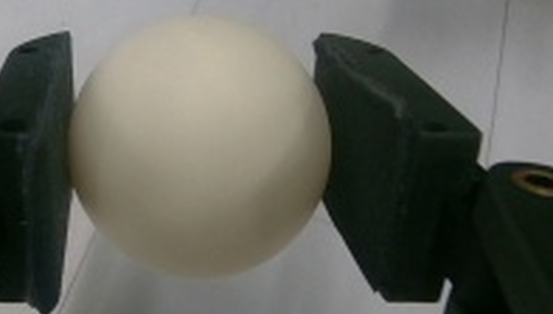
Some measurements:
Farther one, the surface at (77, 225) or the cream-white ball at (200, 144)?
surface at (77, 225)

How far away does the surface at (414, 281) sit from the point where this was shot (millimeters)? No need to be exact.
94

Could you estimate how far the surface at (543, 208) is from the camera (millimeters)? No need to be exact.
79

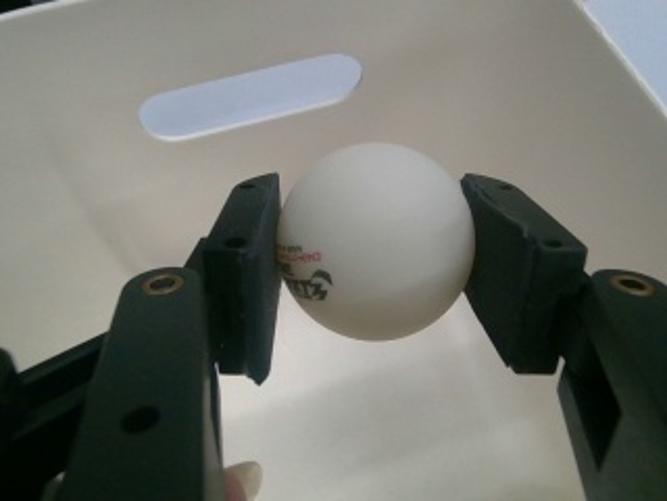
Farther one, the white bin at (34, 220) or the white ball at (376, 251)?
white bin

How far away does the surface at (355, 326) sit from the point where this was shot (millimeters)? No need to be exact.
103

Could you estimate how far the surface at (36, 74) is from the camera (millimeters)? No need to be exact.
130

